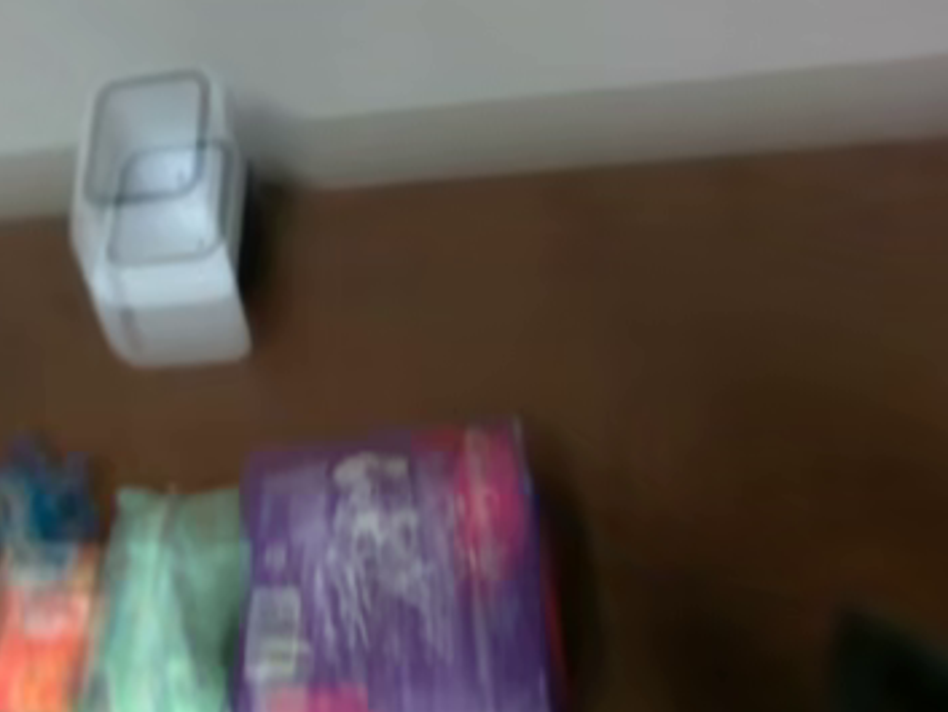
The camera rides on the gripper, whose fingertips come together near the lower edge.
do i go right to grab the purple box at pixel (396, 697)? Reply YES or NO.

YES

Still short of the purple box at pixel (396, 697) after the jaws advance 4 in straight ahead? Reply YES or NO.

YES

